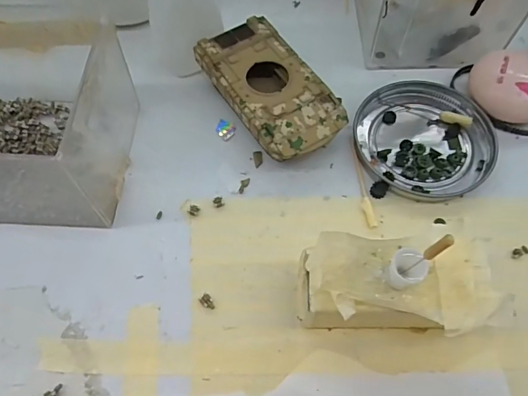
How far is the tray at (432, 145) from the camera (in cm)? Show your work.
Endpoints: (353, 140), (497, 140)
Physical size: about 8.4 cm
Size in the image = 497 - 353 = 144 px
Focal length: about 440 px
Depth = focal length * physical size / size in the image = 440 * 8.4 / 144 = 25.7 cm
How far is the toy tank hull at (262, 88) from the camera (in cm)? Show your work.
Endpoints: (227, 30), (320, 147)
Physical size: about 9.0 cm
Size in the image = sqrt((320 - 227)^2 + (147 - 30)^2) = 149 px
Depth = focal length * physical size / size in the image = 440 * 9.0 / 149 = 26.6 cm
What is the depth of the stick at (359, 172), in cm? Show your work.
Endpoints: (351, 140), (375, 227)
Physical size: about 5.0 cm
Size in the image = sqrt((375 - 351)^2 + (227 - 140)^2) = 90 px
Depth = focal length * physical size / size in the image = 440 * 5.0 / 90 = 24.4 cm
